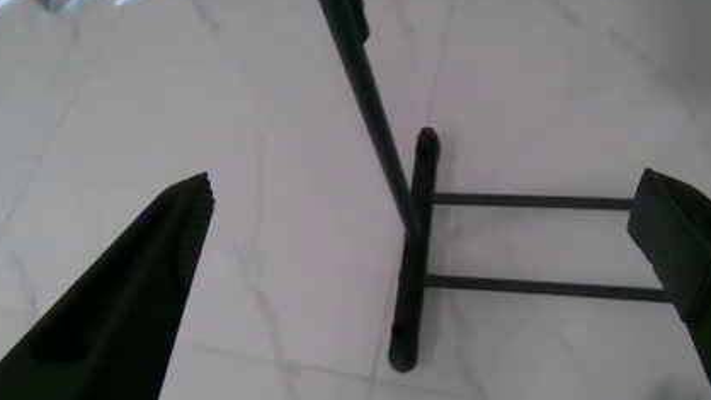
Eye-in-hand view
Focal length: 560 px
Relative to the camera, point (329, 84) sits at a depth of 1.077 meters.
A straight line from point (329, 84) to point (529, 80) would be 0.377 meters long.
As far as I can tell, point (39, 40) is 1.347 meters from the camera.
Looking through the camera, point (385, 203) is about 0.929 meters away.
Point (414, 16) appears at a camera distance of 1.111 meters.
The camera is separated from point (238, 99) by 1.114 meters.
Comparing how far point (529, 80) and point (352, 368) are from the camera, the nearer is point (352, 368).
The distance separating point (39, 40) and point (238, 99) is roughly 0.602 meters.
